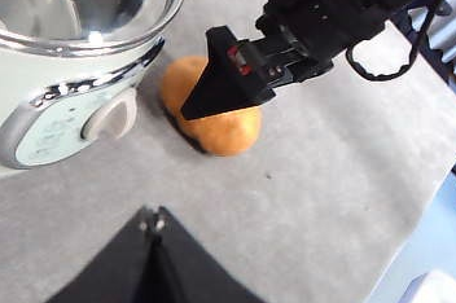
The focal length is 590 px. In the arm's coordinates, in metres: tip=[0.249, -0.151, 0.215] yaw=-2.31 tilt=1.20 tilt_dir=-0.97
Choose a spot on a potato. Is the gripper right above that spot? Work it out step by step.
Potato: pixel (210, 122)
Where the gripper would land: below the image
Error right in the image ~ 0.154 m
Error up in the image ~ 0.248 m
Image right, in the arm's axes = (cos(yaw), sin(yaw)) = (cos(-2.31), sin(-2.31)) = (-0.674, -0.739)
Image up, in the arm's axes = (-sin(yaw), cos(yaw)) = (0.739, -0.674)
Move = error right * image right + error up * image up = 0.154 * (-0.674, -0.739) + 0.248 * (0.739, -0.674) = (0.079, -0.281) m
Target = tip + move = (0.249, -0.151) + (0.079, -0.281) = (0.328, -0.432) m
Length of the move = sqrt(0.079**2 + (-0.281)**2) = 0.292 m
Lined up (within 0.02 m)? 0.292 >= 0.02, so no
